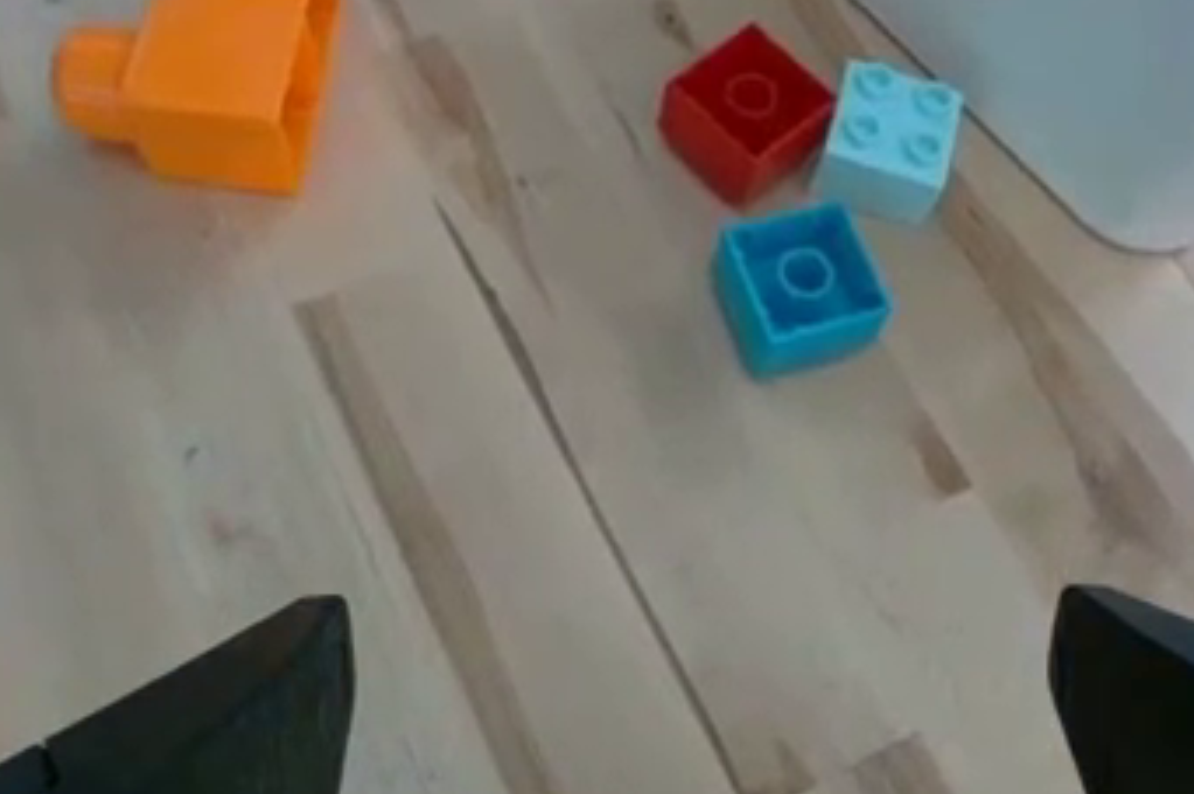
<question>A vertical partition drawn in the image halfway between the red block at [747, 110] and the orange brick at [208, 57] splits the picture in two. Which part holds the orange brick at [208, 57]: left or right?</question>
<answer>left</answer>
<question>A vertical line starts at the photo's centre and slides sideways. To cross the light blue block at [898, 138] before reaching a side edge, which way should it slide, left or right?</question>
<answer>right</answer>
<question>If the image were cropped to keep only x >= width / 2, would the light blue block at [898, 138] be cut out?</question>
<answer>no</answer>
